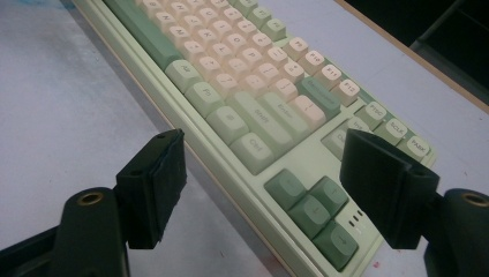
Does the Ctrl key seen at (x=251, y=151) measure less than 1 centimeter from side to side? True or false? False
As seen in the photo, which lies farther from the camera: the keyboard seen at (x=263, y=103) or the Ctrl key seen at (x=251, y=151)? The keyboard
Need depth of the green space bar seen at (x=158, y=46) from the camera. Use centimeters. ~17 centimeters
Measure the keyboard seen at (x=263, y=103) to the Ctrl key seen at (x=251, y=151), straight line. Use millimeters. ~43 millimeters
